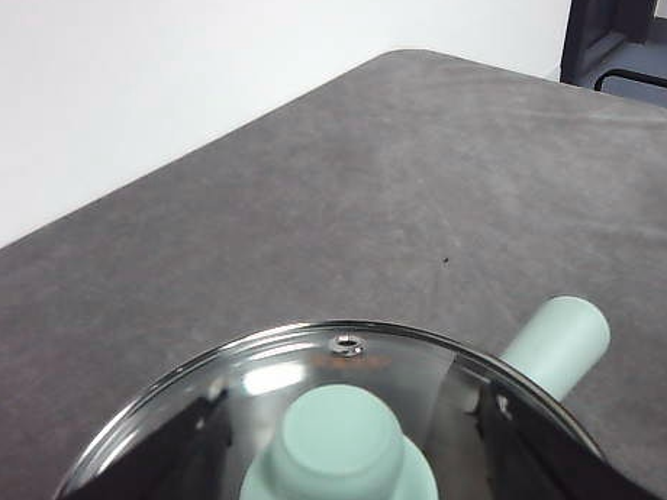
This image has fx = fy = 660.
With respect to the gripper, is the lid at (427, 377) located on the left or on the right? -> Right
Determine if the end effector, advanced 7 centimetres along its pointing direction, would still be short of the lid at (427, 377). (Y/N) -> Y
